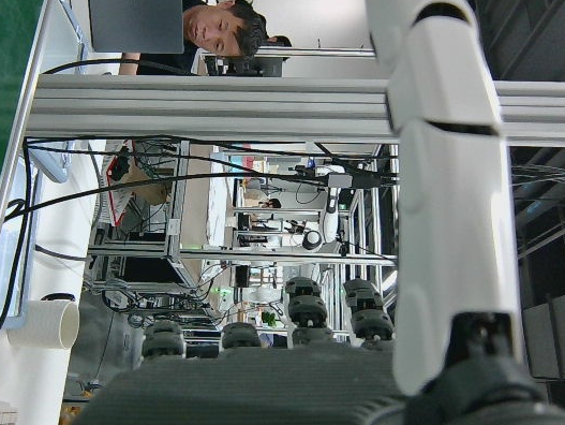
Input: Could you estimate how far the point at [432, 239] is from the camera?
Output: ~76mm.
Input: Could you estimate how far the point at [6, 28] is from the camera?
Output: ~319mm.
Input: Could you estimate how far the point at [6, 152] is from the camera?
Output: ~326mm.
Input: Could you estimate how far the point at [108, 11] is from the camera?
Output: ~1172mm.
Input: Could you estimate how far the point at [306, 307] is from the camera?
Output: ~208mm.
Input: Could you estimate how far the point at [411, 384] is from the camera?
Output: ~74mm.
